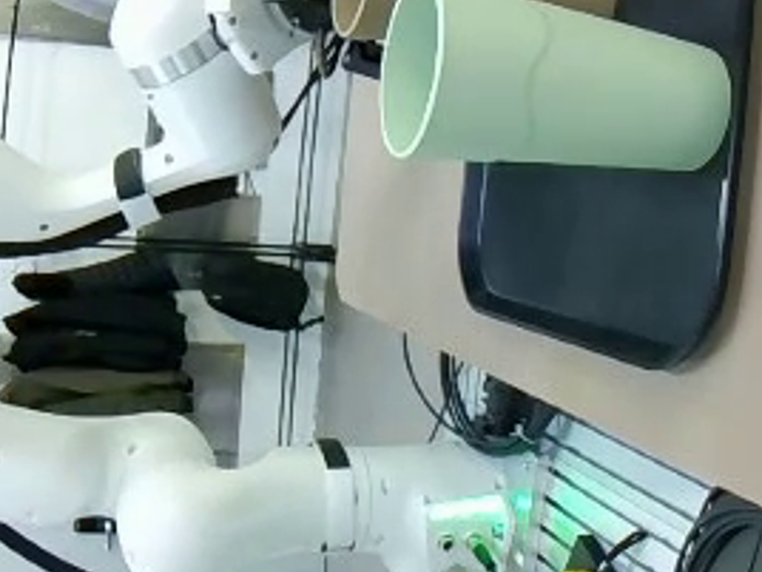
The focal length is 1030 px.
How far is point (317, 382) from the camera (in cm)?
459.1
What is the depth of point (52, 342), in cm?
385.4
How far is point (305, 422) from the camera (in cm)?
459.9
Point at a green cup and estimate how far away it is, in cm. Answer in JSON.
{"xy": [493, 72], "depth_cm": 43.3}
